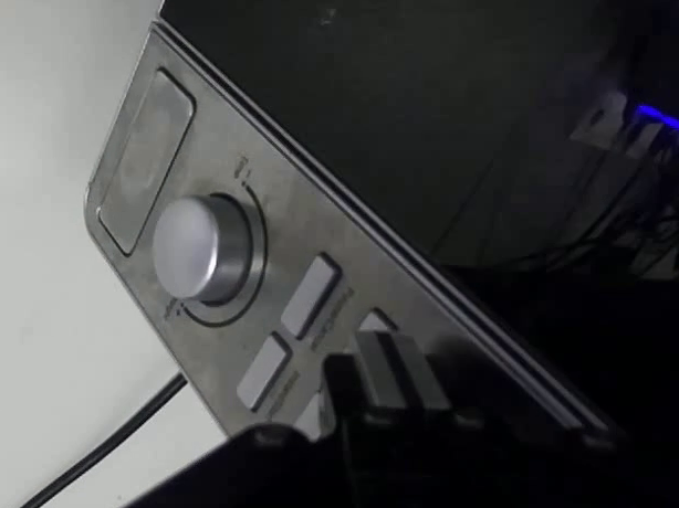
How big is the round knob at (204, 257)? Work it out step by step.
Actual size ≈ 3.0 cm
Edge pixels: (204, 196), (204, 304)
Size in pixels = 304 - 196 = 108 px
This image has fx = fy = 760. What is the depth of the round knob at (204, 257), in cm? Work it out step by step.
Depth = focal length · actual size / size in pixels = 760 · 3.0 / 108 = 21.1 cm
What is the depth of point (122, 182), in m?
0.259
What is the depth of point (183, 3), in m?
0.236
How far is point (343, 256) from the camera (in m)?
0.188
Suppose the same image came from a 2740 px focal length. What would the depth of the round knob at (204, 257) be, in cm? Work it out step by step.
Depth = focal length · actual size / size in pixels = 2740 · 3.0 / 108 = 76.1 cm
